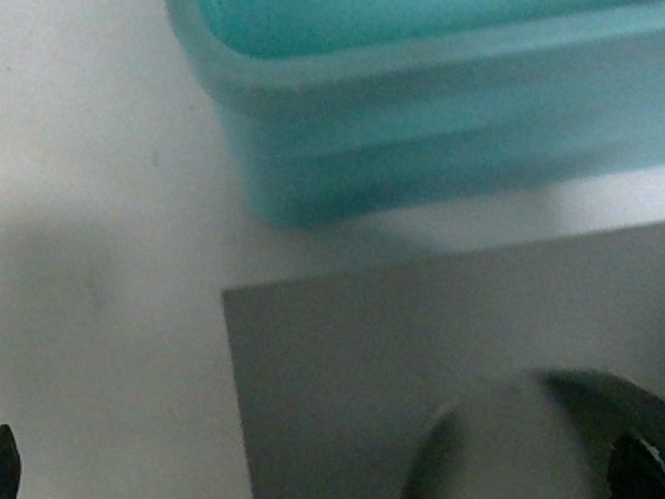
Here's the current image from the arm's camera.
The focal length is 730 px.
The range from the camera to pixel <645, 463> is four inches.
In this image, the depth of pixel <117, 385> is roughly seven inches.
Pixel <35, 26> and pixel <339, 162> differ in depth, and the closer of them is pixel <339, 162>.
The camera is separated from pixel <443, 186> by seven inches.
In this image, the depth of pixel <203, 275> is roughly eight inches.
